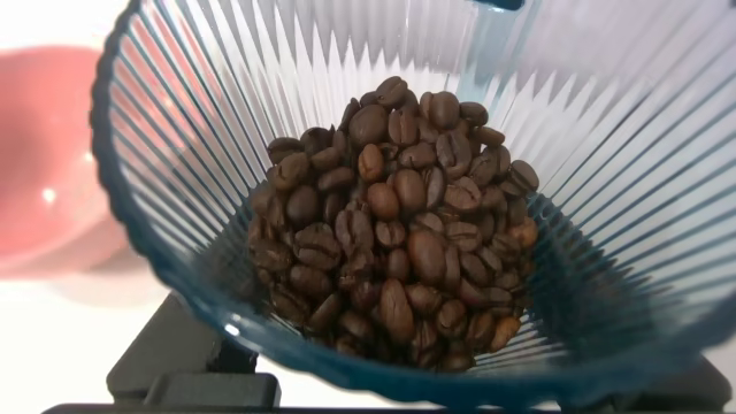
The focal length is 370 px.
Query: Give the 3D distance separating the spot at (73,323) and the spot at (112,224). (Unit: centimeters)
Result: About 8.3 cm
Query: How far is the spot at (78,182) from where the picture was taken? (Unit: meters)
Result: About 0.256 m
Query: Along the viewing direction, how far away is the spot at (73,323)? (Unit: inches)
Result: About 8.8 in
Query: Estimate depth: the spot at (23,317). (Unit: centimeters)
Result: About 22.2 cm
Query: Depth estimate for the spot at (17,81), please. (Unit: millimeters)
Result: About 235 mm
